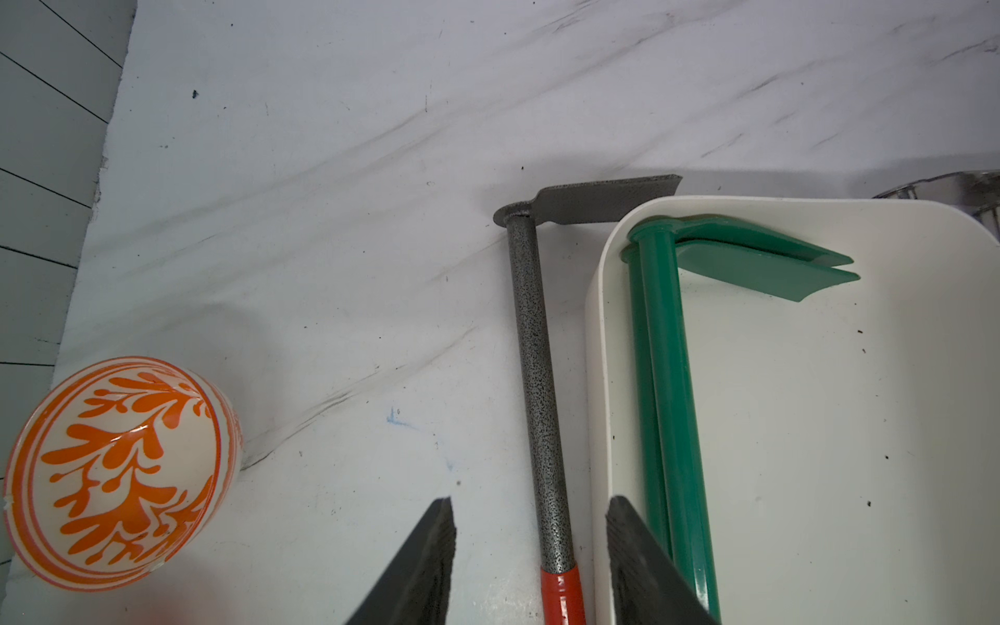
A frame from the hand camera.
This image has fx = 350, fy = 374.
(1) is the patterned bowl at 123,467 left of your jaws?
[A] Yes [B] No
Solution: A
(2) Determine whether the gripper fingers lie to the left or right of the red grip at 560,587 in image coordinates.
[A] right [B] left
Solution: B
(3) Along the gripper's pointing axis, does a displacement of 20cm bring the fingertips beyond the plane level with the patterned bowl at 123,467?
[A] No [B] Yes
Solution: B
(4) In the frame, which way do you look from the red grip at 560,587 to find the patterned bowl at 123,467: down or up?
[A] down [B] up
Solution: B
